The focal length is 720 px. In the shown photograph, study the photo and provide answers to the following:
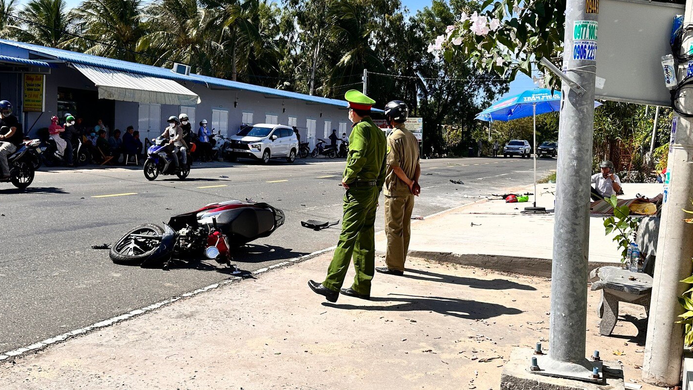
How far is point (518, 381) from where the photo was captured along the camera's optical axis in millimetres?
4150

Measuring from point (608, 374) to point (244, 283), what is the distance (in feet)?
12.1

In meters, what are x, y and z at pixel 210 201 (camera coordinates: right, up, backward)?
(-2.58, -0.12, -13.59)

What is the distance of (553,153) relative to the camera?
66290 mm

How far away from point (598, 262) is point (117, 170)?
16669 millimetres

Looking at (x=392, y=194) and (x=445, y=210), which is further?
(x=445, y=210)

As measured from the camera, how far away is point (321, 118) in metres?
45.4

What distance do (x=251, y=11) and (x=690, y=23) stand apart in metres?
38.9

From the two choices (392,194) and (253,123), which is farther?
(253,123)

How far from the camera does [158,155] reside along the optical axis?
18624 mm

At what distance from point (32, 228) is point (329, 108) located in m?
37.7

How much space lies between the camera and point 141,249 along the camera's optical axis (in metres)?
7.47

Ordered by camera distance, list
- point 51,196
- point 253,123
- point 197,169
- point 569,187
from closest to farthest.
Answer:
point 569,187
point 51,196
point 197,169
point 253,123

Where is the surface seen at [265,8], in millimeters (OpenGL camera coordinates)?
(-5602, 12846, -49348)

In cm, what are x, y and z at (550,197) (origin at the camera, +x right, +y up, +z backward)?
(506, -7, -1797)

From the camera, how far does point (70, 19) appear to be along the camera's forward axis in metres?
39.2

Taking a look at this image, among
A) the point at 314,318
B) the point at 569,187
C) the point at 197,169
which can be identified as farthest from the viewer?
the point at 197,169

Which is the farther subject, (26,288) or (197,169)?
(197,169)

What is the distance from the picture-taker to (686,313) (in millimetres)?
4143

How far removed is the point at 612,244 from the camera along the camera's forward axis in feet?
30.5

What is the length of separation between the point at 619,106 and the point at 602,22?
22263 millimetres

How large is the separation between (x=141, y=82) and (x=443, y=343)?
76.4ft

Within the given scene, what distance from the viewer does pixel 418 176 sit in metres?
7.38
